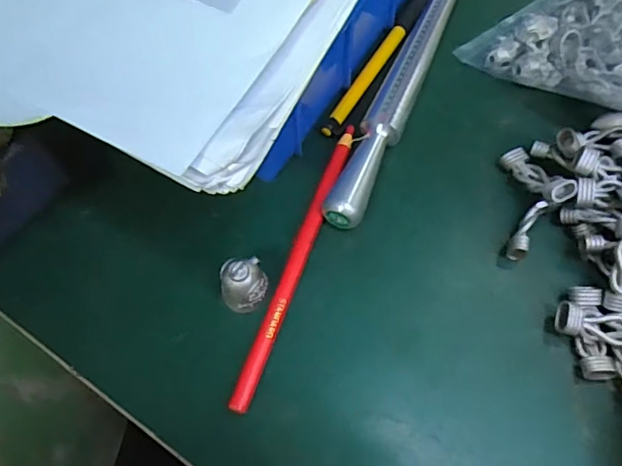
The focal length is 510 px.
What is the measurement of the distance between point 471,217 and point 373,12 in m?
0.137

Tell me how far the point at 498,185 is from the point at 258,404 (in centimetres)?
17.8

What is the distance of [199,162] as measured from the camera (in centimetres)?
19.0

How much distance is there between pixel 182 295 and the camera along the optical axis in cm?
28.1

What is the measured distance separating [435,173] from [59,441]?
3.201 feet

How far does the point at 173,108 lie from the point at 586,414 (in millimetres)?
234

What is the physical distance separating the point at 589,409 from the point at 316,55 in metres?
0.210

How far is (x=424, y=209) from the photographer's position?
0.944ft

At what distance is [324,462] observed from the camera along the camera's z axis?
242mm

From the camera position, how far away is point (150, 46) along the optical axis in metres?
0.208

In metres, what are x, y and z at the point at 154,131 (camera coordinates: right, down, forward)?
(-0.059, -0.038, 0.192)

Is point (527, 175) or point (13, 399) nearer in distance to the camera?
point (527, 175)

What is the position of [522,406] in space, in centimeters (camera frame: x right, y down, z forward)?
(10.3, 8.4, 24.9)

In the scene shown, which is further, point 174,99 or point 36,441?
point 36,441

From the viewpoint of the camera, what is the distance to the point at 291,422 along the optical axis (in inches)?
9.80

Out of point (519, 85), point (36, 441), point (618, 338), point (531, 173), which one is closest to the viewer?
point (618, 338)

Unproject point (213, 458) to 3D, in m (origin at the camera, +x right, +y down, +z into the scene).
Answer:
(-0.046, 0.105, 0.239)

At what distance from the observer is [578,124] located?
302mm

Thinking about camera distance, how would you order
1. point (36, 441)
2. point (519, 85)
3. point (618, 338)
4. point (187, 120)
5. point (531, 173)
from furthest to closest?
point (36, 441) > point (519, 85) > point (531, 173) > point (618, 338) > point (187, 120)

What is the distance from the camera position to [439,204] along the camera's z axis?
29.0cm

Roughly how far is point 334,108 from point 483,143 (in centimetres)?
9.1

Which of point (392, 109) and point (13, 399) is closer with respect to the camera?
point (392, 109)

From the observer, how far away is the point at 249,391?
24.9 centimetres
